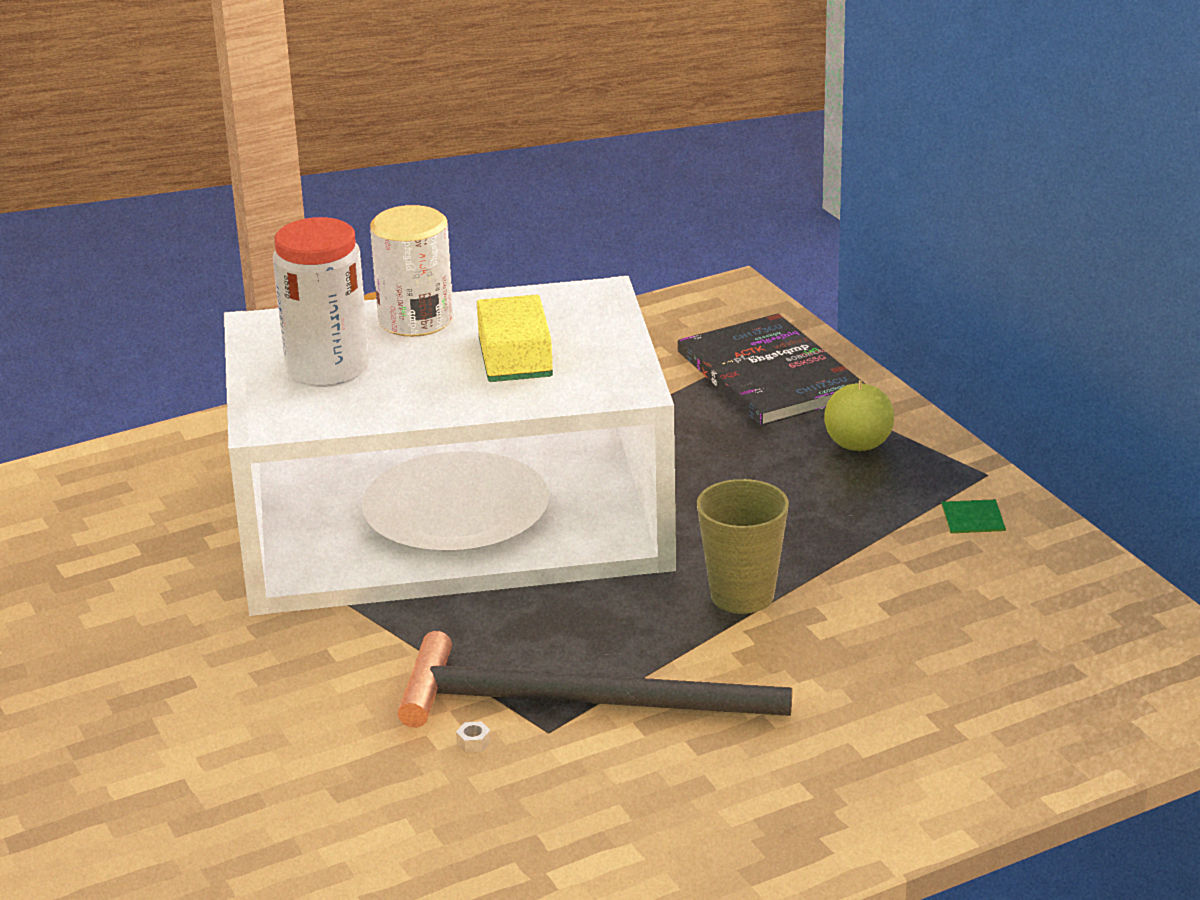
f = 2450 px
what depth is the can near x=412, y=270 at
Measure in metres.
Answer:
2.35 m.
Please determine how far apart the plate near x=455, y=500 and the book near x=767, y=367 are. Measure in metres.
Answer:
0.42 m.
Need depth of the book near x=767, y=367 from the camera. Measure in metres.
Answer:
2.67 m.
